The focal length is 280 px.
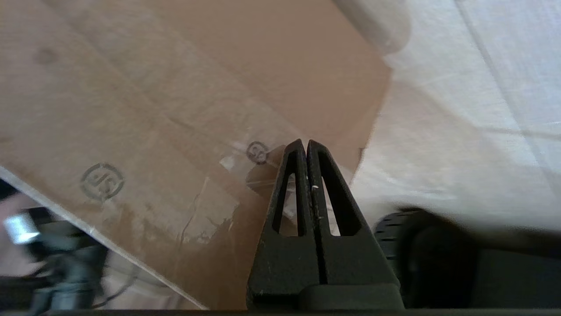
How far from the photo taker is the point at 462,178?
348mm

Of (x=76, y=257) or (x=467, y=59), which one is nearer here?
(x=467, y=59)

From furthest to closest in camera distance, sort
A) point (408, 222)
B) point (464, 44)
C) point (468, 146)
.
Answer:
1. point (408, 222)
2. point (468, 146)
3. point (464, 44)

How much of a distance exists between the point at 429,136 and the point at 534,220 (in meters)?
0.20

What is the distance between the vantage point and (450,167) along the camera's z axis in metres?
0.34

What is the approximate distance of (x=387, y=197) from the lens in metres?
0.46

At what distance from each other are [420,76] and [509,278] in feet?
0.89

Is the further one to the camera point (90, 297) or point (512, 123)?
point (90, 297)

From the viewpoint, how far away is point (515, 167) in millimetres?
299

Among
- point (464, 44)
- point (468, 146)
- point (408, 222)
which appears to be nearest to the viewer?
point (464, 44)

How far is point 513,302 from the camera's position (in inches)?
12.33

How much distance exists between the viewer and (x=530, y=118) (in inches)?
9.56

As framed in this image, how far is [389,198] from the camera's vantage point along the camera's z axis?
0.46m

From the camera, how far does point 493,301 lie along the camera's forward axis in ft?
1.06

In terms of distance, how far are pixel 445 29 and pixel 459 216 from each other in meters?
0.32

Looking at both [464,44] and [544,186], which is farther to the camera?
[544,186]

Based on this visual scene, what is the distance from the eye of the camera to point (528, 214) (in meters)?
0.35

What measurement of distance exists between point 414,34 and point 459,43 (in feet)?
0.11

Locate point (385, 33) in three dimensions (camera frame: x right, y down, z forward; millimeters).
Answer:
(81, -99, 221)

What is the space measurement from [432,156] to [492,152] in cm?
5.8

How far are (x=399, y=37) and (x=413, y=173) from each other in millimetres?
213

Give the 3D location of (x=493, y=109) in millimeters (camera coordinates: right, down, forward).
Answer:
(186, -44, 247)

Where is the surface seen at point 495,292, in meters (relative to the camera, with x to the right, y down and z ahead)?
(0.249, 0.156, 0.327)
